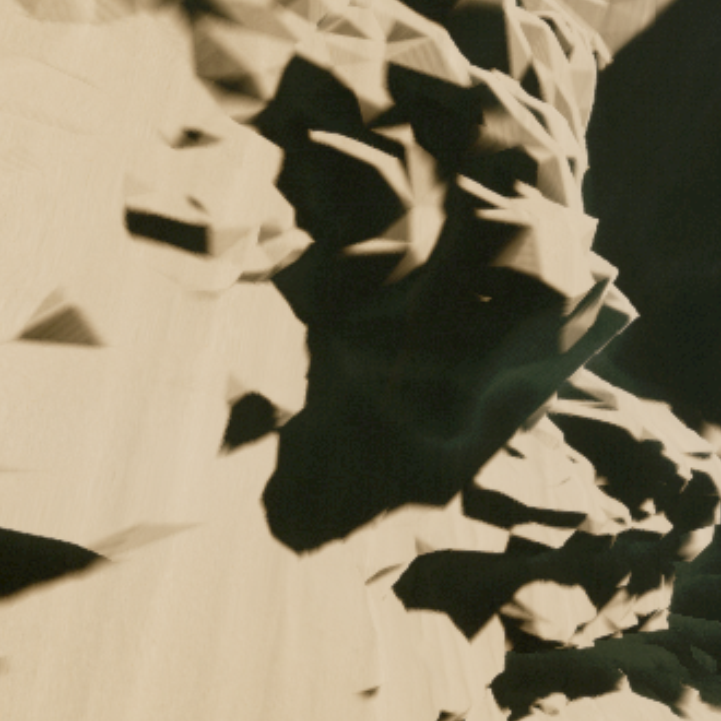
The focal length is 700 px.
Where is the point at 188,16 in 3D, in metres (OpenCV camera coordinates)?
(-2.17, -4.41, 8.62)

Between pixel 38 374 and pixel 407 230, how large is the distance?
18.8ft

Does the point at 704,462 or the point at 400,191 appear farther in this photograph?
the point at 704,462

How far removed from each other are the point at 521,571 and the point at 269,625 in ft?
28.9

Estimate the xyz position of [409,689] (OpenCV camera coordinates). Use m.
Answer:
(0.87, 5.04, 11.96)

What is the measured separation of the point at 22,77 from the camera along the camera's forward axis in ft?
20.9

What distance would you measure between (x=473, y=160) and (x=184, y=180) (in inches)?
191

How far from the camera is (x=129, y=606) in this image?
824 cm

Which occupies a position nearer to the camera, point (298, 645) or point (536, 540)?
point (298, 645)

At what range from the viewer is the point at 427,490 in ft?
45.8

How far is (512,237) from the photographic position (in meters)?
10.6

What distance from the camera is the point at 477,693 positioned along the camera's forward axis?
1411 cm

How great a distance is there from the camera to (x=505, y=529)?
50.2ft

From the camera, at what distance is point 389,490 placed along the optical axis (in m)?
13.1

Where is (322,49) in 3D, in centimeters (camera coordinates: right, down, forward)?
(-58, -476, 1016)

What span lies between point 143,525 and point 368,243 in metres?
4.95

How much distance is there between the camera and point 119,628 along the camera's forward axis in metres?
8.07

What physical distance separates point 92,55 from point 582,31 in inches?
503

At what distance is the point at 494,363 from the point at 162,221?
6.36 metres

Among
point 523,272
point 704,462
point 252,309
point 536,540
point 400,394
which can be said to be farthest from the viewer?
point 704,462

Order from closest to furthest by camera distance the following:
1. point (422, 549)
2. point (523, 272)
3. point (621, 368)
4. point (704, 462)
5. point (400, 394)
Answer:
point (523, 272) < point (400, 394) < point (422, 549) < point (704, 462) < point (621, 368)

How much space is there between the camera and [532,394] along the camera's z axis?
15.2 meters
